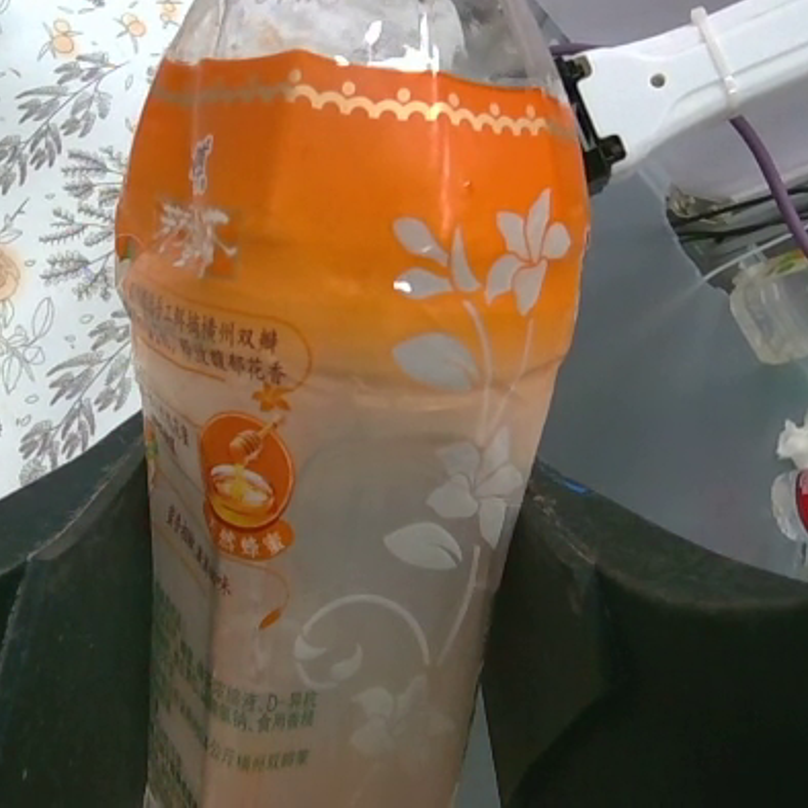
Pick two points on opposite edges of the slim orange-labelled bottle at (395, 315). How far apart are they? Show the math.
True size ≈ 5.3 cm
Endpoints: (130, 315), (575, 315)
Apparent size = 575 - 130 = 445 px
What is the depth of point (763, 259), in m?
0.730
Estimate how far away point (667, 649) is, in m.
0.061
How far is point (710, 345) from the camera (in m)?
0.702
